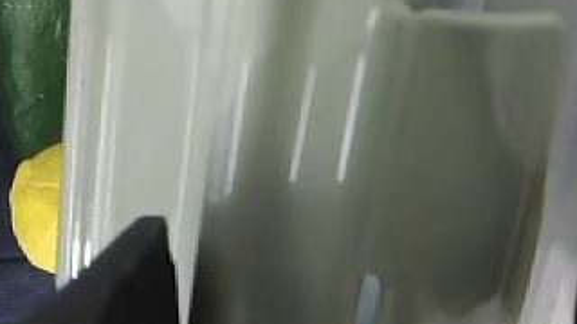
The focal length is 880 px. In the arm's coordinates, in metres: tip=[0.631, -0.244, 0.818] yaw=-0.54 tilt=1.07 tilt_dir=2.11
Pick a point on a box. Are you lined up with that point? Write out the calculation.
Box: at (305, 49)
Where the gripper would land if lowered straight down: (370, 272)
Offset right in the image ≈ 0.018 m, after correcting for the viewing angle (in raw pixels, the point is left of the landing spot)
Offset up in the image ≈ 0.030 m
Image right, in the arm's axes = (cos(yaw), sin(yaw)) = (cos(-0.54), sin(-0.54)) = (0.858, -0.514)
Image up, in the arm's axes = (-sin(yaw), cos(yaw)) = (0.514, 0.858)
Move = offset right × image right + offset up × image up = 0.018 × (0.858, -0.514) + 0.030 × (0.514, 0.858) = (0.031, 0.016) m
Target = tip + move = (0.631, -0.244) + (0.031, 0.016) = (0.662, -0.228) m
Length of the move = √(0.031² + 0.016²) = 0.035 m
Lined up (within 0.02 m)? 0.035 ≥ 0.02, so no
